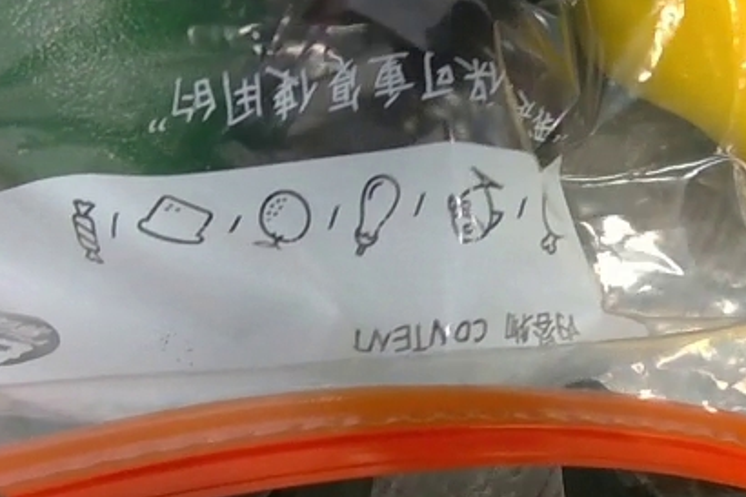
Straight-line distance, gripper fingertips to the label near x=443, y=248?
That's about 4.2 cm.

